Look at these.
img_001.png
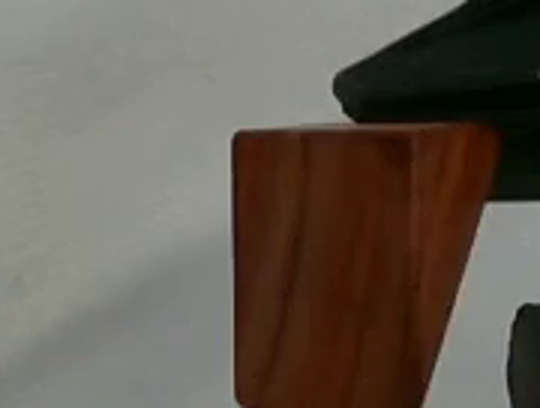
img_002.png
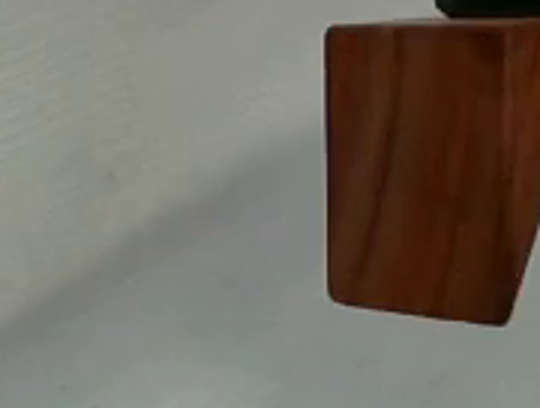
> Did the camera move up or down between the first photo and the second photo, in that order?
Down.
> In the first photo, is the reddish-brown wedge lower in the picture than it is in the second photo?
Yes.
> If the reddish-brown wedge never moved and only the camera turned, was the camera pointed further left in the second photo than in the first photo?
Yes.
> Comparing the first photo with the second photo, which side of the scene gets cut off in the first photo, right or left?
Left.
